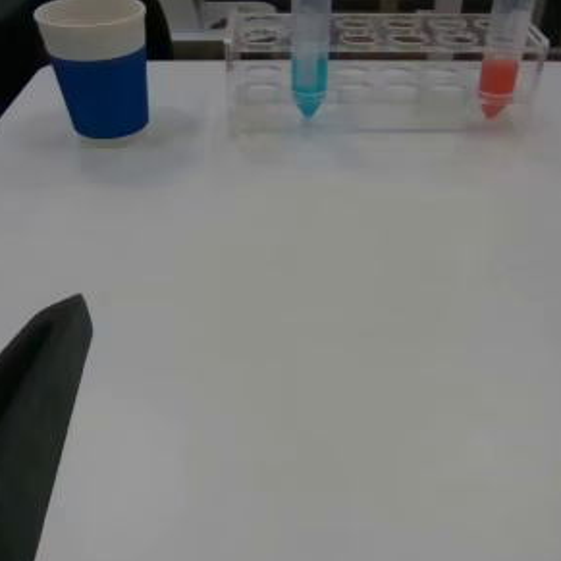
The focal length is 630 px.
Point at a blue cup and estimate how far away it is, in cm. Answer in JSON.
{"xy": [93, 27], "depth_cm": 41.3}
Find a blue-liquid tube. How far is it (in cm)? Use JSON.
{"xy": [311, 64], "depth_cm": 46.3}
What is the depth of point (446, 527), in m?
0.248
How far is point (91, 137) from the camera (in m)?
0.482
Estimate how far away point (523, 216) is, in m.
0.410
